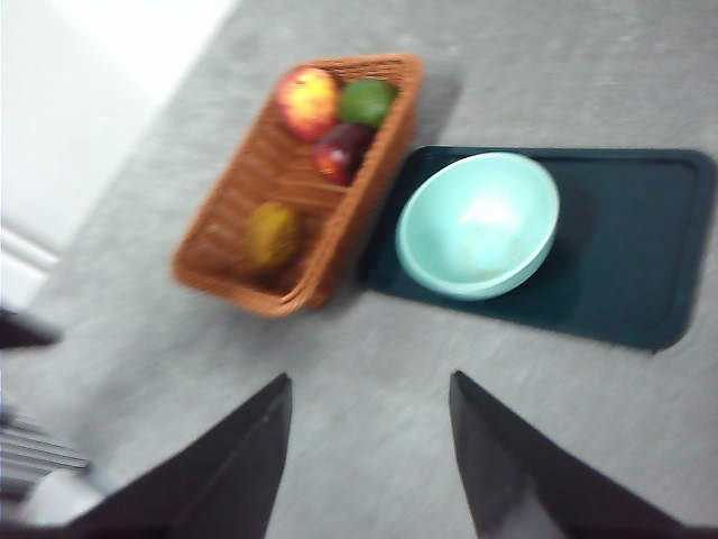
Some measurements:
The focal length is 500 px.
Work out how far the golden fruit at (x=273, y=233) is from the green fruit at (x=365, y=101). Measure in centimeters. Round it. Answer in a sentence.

The distance separating the golden fruit at (x=273, y=233) and the green fruit at (x=365, y=101) is roughly 16 cm.

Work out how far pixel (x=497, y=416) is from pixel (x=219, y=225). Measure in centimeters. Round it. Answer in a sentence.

The distance separating pixel (x=497, y=416) and pixel (x=219, y=225) is roughly 49 cm.

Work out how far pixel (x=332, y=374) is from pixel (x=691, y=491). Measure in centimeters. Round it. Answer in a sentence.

The distance separating pixel (x=332, y=374) and pixel (x=691, y=491) is roughly 27 cm.

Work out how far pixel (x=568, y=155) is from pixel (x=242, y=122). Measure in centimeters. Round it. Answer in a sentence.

The distance separating pixel (x=568, y=155) and pixel (x=242, y=122) is roughly 45 cm.

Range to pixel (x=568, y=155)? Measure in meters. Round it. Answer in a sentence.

The estimated depth of pixel (x=568, y=155) from the camera is 0.43 m.

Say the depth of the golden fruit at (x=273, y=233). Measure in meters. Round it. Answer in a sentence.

The camera is separated from the golden fruit at (x=273, y=233) by 0.48 m.

